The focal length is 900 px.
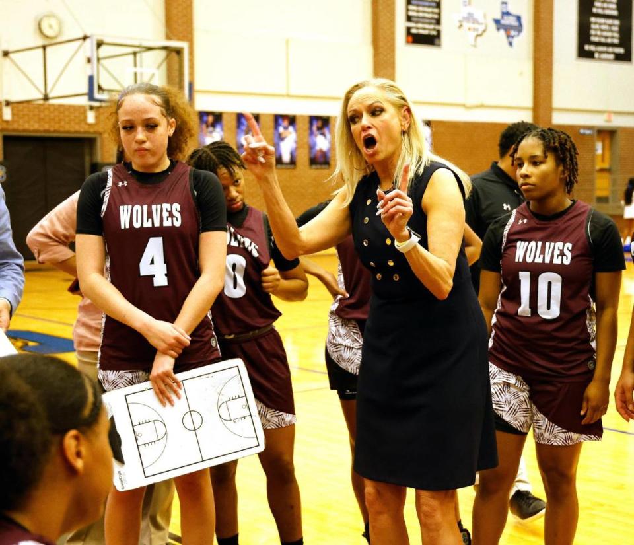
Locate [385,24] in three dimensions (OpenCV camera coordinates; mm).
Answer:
(1536, -5564, 20125)

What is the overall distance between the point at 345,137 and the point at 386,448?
1011mm

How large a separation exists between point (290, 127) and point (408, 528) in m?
15.9

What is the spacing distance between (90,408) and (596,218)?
238 centimetres

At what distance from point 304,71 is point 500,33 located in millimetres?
5655

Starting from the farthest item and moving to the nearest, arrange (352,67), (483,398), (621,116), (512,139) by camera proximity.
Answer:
(621,116)
(352,67)
(512,139)
(483,398)

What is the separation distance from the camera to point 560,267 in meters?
3.25

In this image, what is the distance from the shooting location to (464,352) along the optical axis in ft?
8.93

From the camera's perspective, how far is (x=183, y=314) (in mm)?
2947

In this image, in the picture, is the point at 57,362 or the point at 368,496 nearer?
the point at 57,362

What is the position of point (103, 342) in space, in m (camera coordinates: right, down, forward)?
(-0.73, 0.24, 3.07)

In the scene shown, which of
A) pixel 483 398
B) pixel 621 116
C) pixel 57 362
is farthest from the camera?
pixel 621 116

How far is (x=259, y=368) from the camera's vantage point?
3500 millimetres

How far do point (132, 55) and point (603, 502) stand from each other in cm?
1392

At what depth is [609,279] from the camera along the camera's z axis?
3.21 m

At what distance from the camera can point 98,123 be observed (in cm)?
1752

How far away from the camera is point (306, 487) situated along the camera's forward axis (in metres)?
4.74

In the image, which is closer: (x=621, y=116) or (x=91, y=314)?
(x=91, y=314)

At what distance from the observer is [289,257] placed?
288 cm

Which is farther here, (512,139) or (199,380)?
(512,139)

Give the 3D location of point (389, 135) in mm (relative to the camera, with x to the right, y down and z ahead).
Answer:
(225, -428, 2791)

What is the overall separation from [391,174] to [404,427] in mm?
798

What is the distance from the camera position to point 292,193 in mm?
19812
